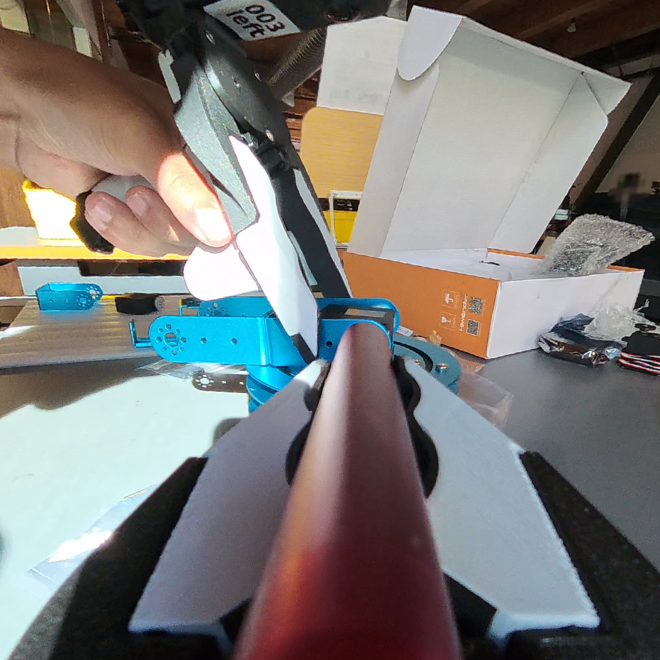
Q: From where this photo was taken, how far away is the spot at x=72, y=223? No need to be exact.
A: 28 centimeters
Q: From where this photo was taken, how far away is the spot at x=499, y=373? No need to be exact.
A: 45 centimeters
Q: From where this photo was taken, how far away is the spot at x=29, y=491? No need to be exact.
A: 25 centimeters
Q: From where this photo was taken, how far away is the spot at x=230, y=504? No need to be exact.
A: 8 centimeters
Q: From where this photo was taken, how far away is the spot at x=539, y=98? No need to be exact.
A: 69 centimeters
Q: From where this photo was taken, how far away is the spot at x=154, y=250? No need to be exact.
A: 27 centimeters
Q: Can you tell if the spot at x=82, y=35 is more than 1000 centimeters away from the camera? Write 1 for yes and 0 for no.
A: 0
